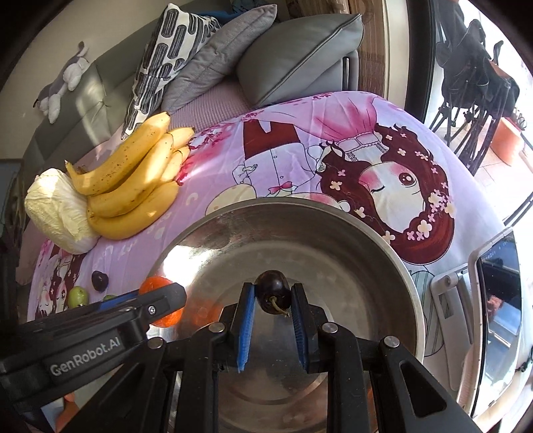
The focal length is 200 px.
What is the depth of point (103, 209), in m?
0.215
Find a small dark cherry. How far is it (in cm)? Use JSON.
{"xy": [272, 291], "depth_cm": 11.5}
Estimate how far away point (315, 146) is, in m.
0.246
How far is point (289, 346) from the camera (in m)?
0.145
